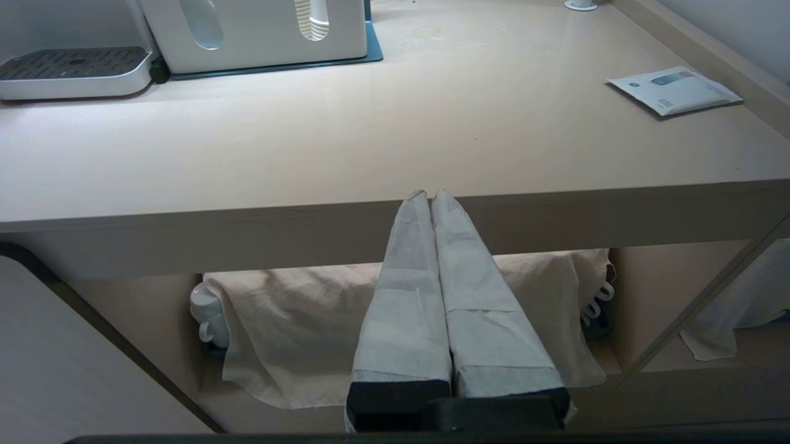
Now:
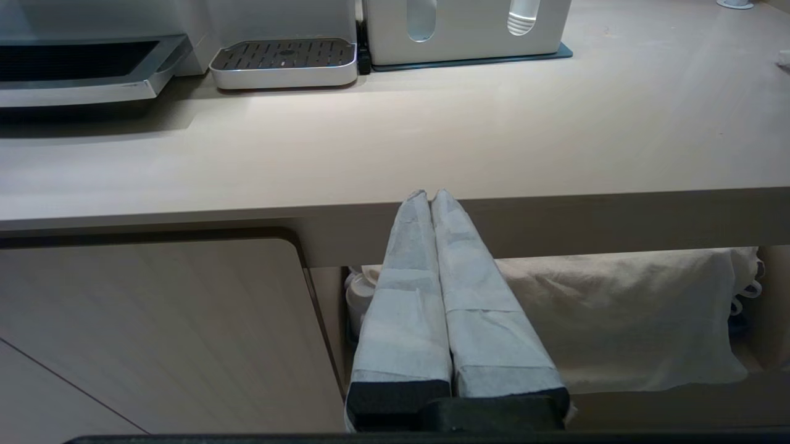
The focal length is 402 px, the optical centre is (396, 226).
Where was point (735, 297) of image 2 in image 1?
[593, 300]
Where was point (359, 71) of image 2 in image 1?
[152, 80]
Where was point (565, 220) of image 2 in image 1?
[291, 232]
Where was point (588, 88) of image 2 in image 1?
[375, 94]
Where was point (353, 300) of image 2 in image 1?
[194, 310]
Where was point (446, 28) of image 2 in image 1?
[236, 35]
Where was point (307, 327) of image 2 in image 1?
[95, 339]
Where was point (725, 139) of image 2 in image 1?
[477, 146]
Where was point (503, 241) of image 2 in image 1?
[242, 254]
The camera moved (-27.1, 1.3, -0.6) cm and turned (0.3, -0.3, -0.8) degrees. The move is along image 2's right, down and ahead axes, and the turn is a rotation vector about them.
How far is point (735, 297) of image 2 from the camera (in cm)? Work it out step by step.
In image 1: (593, 300)
Lens distortion: small
With the camera's turn undone = (593, 300) rotated by (-0.3, 0.3, 0.8) degrees = (595, 305)
Disparity in x = 595 - 735 = -140 px
Pixels from centre = 595 - 396 = 199 px
Depth = (focal length * move right - pixels from centre * move ahead) / disparity = (402 * (-27.1) - 199 * (-0.6)) / (-140) = (-10894.2 - (-119.4)) / (-140) = -10774.8 / (-140) = 77.0 cm
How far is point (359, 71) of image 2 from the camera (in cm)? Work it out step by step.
In image 1: (152, 80)
Lens distortion: small
With the camera's turn undone = (152, 80) rotated by (-0.3, 0.3, 0.8) degrees = (157, 79)
Disparity in x = 157 - 359 = -202 px
Pixels from centre = 157 - 396 = -239 px
Depth = (focal length * move right - pixels from centre * move ahead) / disparity = (402 * (-27.1) - (-239) * (-0.6)) / (-202) = (-10894.2 - 143.4) / (-202) = -11037.6 / (-202) = 54.6 cm
